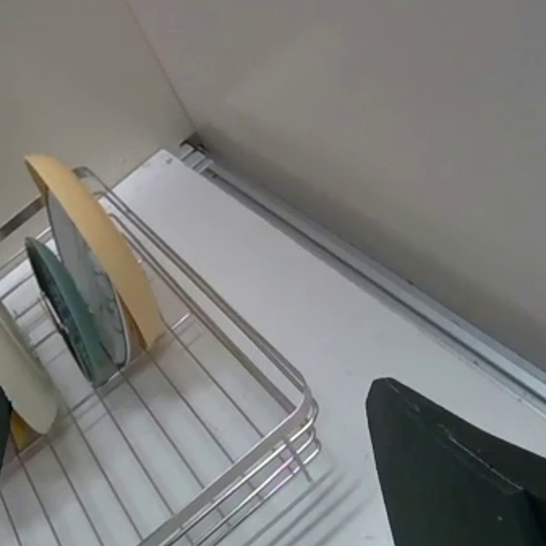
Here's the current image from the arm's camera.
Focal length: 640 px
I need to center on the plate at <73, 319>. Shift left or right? Left, that's it.
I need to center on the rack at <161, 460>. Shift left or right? Left, that's it.
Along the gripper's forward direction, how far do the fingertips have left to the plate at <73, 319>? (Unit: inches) I'd say 11.3 in.
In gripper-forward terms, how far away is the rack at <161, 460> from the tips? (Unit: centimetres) Roughly 16.9 cm.
